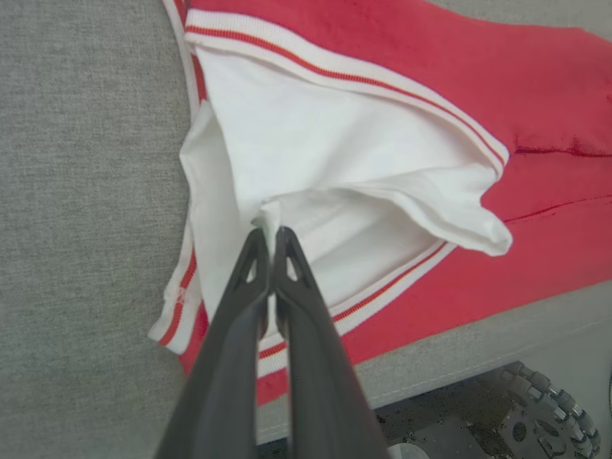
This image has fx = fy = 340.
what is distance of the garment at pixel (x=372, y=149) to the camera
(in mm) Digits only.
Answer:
152
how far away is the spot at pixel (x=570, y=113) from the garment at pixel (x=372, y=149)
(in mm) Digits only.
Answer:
161
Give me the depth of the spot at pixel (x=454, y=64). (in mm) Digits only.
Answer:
190
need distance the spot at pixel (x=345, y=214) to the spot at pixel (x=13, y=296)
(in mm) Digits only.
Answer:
137
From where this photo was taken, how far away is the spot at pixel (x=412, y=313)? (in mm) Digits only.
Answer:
184
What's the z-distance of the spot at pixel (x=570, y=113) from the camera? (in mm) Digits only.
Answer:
226
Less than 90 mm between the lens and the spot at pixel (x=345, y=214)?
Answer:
no
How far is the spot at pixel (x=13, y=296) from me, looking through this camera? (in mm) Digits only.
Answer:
115
